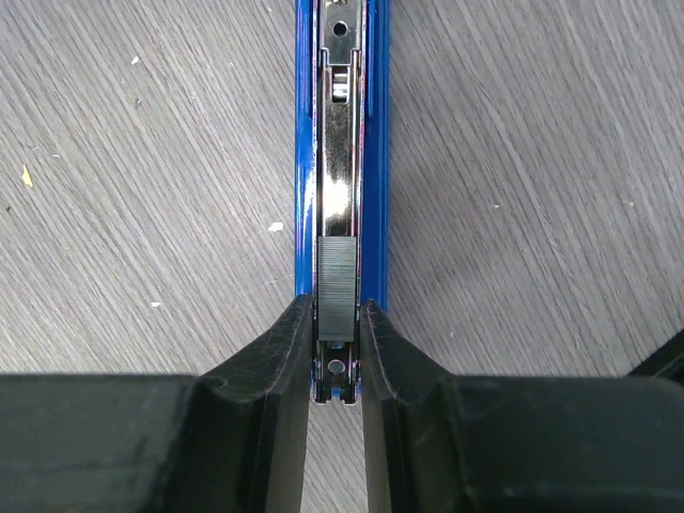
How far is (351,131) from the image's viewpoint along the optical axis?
12.2 centimetres

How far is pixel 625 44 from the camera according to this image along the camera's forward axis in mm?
142

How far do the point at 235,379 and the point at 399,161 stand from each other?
0.106 meters

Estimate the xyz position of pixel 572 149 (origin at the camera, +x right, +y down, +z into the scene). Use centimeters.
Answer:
(8.3, -3.9, 15.0)

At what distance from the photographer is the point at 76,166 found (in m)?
0.164

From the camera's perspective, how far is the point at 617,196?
0.152 meters

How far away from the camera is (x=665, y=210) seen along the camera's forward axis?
152 millimetres

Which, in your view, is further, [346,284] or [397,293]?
[397,293]

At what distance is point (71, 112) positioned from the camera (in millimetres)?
160

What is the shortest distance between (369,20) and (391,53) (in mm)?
22

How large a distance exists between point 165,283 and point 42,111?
8.1cm

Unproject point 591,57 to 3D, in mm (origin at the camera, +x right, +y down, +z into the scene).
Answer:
(86, -69, 143)

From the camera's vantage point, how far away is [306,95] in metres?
0.139

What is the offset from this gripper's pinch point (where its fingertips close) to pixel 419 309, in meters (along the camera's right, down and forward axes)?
(0.033, 0.003, 0.017)

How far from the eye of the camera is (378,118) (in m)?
0.136

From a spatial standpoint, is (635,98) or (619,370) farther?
(619,370)

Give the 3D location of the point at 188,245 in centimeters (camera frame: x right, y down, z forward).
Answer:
(-6.2, -0.4, 16.8)

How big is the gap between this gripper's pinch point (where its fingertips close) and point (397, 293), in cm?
2.9

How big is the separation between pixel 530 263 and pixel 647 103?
0.223ft

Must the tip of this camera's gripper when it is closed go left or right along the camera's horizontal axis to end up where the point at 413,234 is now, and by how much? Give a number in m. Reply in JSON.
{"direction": "right", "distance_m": 0.029}

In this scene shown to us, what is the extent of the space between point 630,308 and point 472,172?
0.268 feet

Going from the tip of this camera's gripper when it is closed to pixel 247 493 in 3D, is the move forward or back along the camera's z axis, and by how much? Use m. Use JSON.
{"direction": "back", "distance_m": 0.096}

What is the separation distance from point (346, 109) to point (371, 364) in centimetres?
7.3

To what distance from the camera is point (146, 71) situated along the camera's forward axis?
15.5 cm
